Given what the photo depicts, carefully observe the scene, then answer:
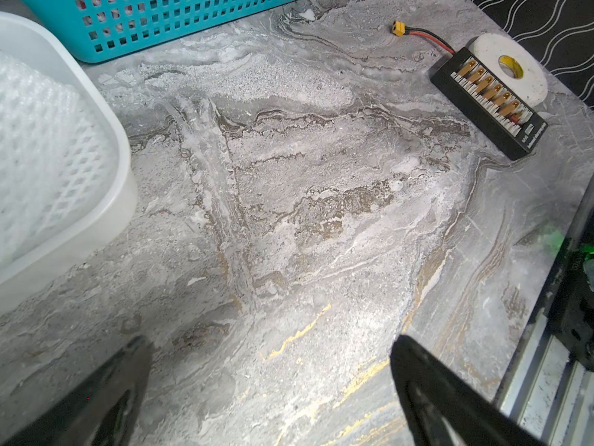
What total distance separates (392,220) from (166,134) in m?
0.232

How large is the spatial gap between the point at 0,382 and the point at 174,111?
0.220 meters

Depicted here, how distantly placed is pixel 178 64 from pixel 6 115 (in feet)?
0.523

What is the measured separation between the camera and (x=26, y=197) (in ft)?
0.420

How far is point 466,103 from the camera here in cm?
33.1

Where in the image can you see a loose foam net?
(0, 154)

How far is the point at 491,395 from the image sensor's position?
0.242 metres

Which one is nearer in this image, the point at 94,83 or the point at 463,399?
the point at 463,399

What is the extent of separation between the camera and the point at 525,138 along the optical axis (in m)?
0.329

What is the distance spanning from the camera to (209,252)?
0.200 metres

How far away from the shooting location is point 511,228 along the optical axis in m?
0.306

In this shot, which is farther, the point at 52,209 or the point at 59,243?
the point at 52,209

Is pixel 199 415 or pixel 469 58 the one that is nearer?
pixel 199 415

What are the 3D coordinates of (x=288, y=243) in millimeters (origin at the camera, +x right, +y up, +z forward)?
(-9, -16, 222)

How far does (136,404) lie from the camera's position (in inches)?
3.33

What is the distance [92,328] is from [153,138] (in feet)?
0.486

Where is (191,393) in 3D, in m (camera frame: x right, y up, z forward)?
(-0.074, -0.111, 0.173)

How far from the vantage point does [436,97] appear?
1.092 ft

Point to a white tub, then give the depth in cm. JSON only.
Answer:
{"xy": [107, 216], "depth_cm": 13.7}
